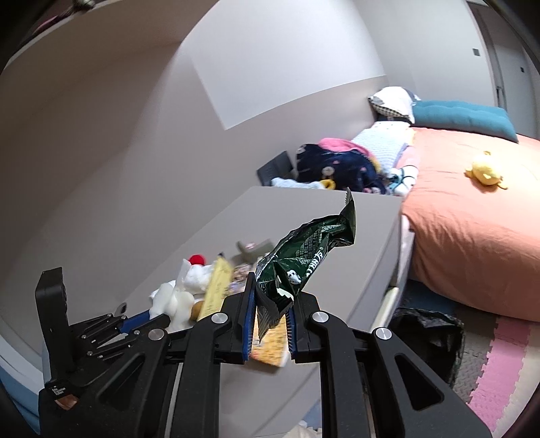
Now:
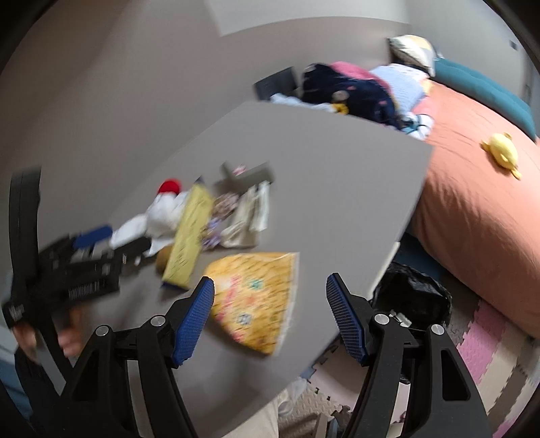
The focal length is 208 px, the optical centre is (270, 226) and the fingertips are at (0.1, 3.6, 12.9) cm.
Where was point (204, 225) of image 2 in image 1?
[226, 286]
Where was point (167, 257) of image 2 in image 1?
[199, 309]
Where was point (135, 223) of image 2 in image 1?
[171, 284]
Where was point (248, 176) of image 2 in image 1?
[257, 249]
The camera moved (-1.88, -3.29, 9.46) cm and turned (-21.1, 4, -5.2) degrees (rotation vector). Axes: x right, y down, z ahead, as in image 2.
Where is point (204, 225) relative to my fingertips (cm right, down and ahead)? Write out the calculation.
In image 1: (226, 286)
Lens distortion: too large to triangulate
Depth: about 25.9 cm
Right of the camera: about -8.5 cm
Down from the camera: about -0.2 cm
From the fingertips = (right, down, depth) - fingertips = (-8.5, -0.2, 25.9) - (0.1, 3.6, 12.9) = (-8.6, -3.8, 13.0) cm
Would closing now pinch that exact spot? no
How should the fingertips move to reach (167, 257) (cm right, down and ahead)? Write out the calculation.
In image 1: (199, 309)
Lens distortion: too large to triangulate
Depth: about 23.3 cm
Right of the camera: about -12.7 cm
Down from the camera: about 3.8 cm
From the fingertips = (right, down, depth) - fingertips = (-12.7, 3.8, 23.3) - (0.1, 3.6, 12.9) = (-12.8, 0.2, 10.4) cm
Would closing now pinch that exact spot? no
